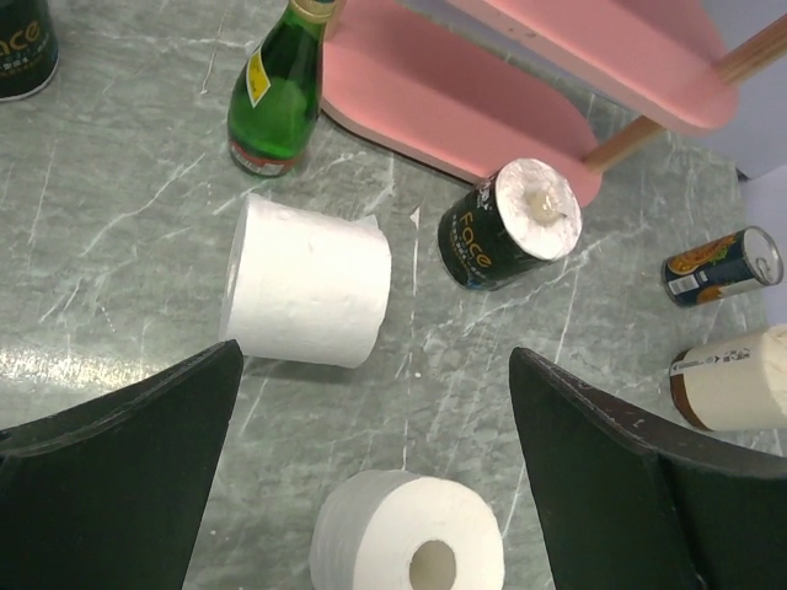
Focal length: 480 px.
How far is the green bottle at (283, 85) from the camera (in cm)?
34.4
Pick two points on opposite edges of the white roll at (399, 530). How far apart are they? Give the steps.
Actual size ≈ 13.4 cm
Opposite edges: (315, 530), (498, 530)
Size in pixels = 498 - 315 = 183 px
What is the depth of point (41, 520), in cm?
6.6
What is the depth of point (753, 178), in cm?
83.0
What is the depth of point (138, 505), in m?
0.091
